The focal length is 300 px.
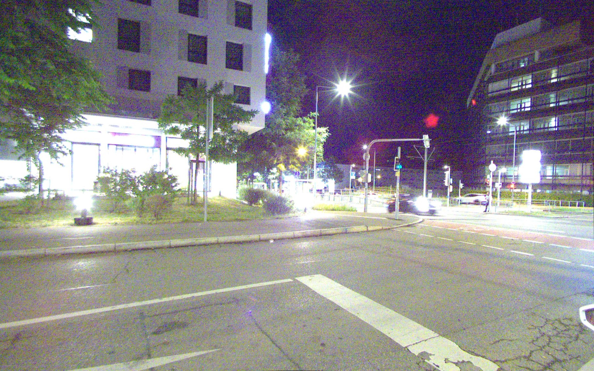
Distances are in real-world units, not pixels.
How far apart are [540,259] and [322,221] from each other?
5.93m

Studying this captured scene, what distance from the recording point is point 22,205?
29.8 ft

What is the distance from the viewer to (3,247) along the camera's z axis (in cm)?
551

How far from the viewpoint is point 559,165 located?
181 feet

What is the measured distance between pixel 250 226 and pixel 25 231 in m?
5.08

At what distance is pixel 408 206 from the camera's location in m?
21.3

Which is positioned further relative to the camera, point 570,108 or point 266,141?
point 570,108

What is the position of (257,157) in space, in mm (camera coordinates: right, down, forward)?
(-5077, -3600, 37173)

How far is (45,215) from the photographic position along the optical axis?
8.89 meters

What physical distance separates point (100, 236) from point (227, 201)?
9.60m

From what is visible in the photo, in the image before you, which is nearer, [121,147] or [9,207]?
[9,207]

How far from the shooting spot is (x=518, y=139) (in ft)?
177

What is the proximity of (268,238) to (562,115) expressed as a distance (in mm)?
61903

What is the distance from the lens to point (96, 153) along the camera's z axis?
18.2 metres

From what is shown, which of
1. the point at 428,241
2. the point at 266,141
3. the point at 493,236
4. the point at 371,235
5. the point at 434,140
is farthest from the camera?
the point at 434,140

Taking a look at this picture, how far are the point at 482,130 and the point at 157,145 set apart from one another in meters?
62.2

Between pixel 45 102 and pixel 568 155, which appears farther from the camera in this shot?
pixel 568 155

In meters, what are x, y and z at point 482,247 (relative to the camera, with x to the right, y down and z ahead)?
(4.57, 1.44, 7.61)

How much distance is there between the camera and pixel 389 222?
12.5 meters

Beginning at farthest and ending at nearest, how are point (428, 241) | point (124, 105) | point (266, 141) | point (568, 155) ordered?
point (568, 155) → point (266, 141) → point (124, 105) → point (428, 241)

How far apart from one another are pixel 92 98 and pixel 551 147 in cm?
6198

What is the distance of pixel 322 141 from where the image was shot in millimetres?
34283

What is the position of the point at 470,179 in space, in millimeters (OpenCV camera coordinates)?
(39343, -1741, 69888)
